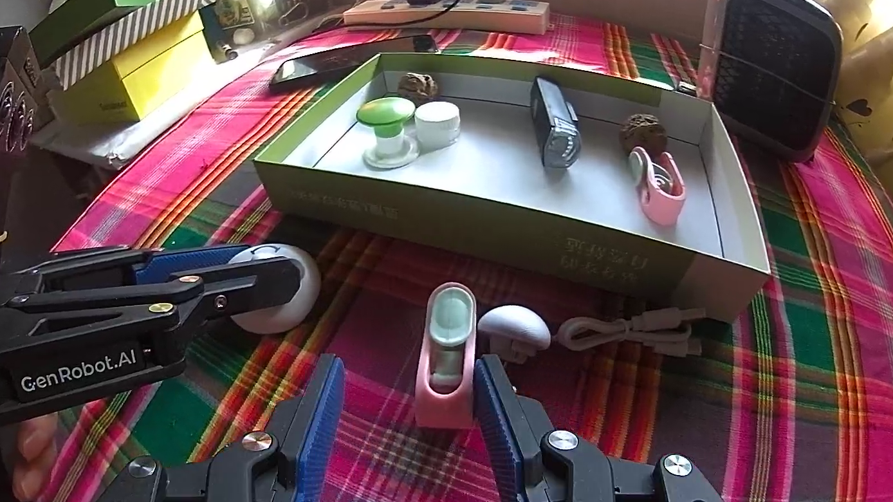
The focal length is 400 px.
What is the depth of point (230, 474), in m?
0.062
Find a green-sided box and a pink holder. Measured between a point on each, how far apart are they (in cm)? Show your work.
Green-sided box: pixel (484, 198), depth ~ 14.3 cm
Pink holder: pixel (441, 381), depth ~ 11.5 cm
Difference across the image ~ 6.2 cm
Depth difference = 14.3 - 11.5 = 2.8 cm
Distance = sqrt(difference across the image**2 + depth difference**2) = sqrt(6.2**2 + 2.8**2) = 6.8 cm
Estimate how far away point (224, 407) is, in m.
0.142
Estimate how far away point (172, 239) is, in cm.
21.7
